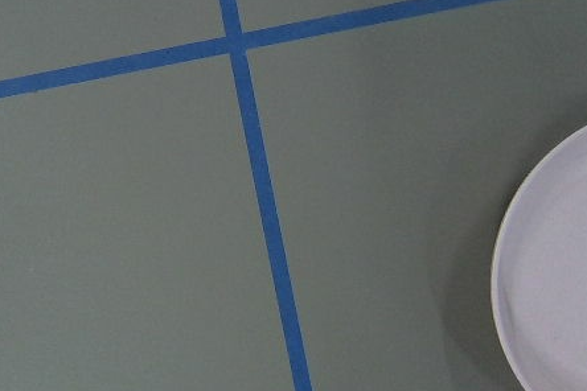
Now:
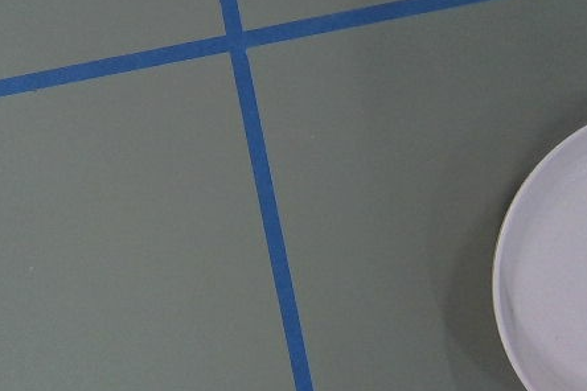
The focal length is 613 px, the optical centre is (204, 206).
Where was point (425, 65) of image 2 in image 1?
[424, 66]
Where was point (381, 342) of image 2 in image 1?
[380, 343]
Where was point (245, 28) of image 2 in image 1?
[244, 29]
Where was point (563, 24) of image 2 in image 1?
[563, 26]
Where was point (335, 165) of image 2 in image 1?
[334, 167]
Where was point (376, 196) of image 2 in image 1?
[375, 197]
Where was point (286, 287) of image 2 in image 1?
[285, 288]
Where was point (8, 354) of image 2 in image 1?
[8, 355]
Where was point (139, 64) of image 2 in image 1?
[139, 65]
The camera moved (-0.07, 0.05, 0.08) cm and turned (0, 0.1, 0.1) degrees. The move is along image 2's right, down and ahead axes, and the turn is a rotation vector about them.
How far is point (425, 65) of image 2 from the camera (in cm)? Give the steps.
Same point in image 1: (424, 66)
Lens distortion: small
With the camera's turn undone = (424, 66) rotated by (0, -0.1, -0.1) degrees = (423, 66)
Parallax in x = 423 - 425 = -2 px, too small to triangulate
Estimated depth: about 36.4 cm
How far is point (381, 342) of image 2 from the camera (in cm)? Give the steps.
Same point in image 1: (380, 343)
Lens distortion: small
With the camera's turn undone = (380, 343) rotated by (0, -0.1, -0.1) degrees = (379, 343)
Parallax in x = 379 - 381 = -2 px, too small to triangulate
Estimated depth: about 36.6 cm
